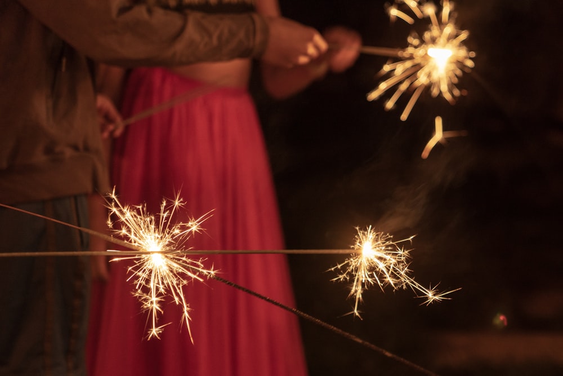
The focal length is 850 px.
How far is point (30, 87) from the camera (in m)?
1.465
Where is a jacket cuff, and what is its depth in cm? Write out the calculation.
Position in the image: (259, 35)
Edge pixels: (258, 57), (260, 15)
Apparent size = sqrt((260 - 258)**2 + (57 - 15)**2) = 42 px
Real size ~ 8.0 cm
Depth = focal length * real size / apparent size = 850 * 8.0 / 42 = 161.9 cm
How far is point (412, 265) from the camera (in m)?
1.763
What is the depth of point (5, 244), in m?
1.482
